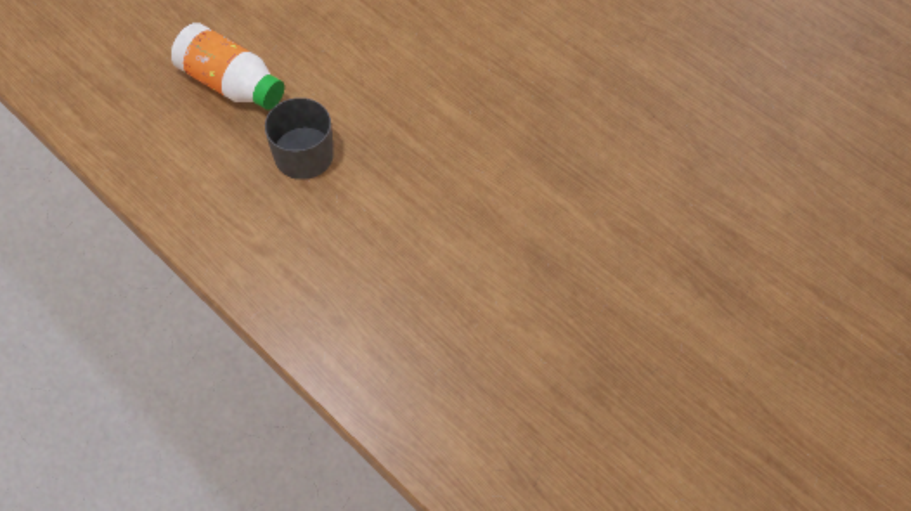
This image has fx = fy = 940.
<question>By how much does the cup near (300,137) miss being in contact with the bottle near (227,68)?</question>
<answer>24 mm</answer>
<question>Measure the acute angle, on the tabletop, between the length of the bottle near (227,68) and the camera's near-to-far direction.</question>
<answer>59°</answer>
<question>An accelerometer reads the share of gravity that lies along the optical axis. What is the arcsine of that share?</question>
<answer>62°</answer>
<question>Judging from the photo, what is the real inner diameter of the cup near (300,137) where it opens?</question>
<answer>55 mm</answer>
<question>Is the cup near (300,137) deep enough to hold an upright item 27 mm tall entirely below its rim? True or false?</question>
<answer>True</answer>
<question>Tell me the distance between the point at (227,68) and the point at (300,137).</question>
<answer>90 mm</answer>
